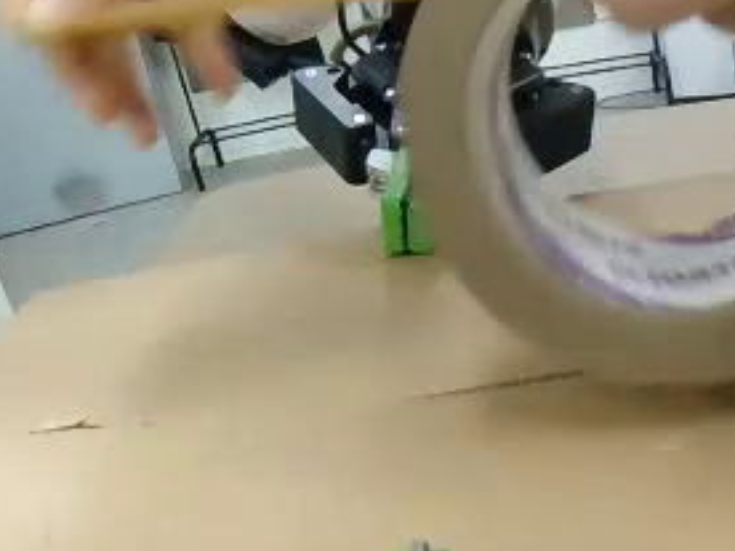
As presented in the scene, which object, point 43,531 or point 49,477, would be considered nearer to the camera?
point 43,531

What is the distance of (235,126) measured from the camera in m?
4.32

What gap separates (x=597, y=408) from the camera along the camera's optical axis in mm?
221

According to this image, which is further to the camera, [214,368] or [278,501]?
[214,368]

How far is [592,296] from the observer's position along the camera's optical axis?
0.674ft

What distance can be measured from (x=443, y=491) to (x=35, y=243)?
4.18 metres

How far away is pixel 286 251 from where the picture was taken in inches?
15.09

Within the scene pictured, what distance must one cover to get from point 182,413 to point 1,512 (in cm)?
5.9

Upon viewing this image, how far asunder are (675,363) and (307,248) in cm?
19.4

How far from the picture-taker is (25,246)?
4.09 m

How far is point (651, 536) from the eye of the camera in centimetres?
17.0

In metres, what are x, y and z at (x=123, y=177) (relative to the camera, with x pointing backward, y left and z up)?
(-4.150, 1.084, 0.447)

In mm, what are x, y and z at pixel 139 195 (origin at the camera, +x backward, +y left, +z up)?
(-4171, 1014, 364)

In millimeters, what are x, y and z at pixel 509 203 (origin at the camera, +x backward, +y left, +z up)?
(-203, -31, 16)

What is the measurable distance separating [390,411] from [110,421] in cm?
8.6

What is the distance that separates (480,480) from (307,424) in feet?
0.19

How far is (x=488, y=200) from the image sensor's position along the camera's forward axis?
0.20 m

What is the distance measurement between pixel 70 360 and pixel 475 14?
0.646 feet

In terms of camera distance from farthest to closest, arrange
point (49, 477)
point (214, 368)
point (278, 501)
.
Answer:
point (214, 368), point (49, 477), point (278, 501)

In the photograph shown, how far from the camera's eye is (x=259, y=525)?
0.21 m

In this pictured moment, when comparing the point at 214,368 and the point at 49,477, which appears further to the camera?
the point at 214,368

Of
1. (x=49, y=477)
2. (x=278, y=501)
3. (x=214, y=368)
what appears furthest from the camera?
(x=214, y=368)

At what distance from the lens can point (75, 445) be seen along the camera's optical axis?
26.1cm
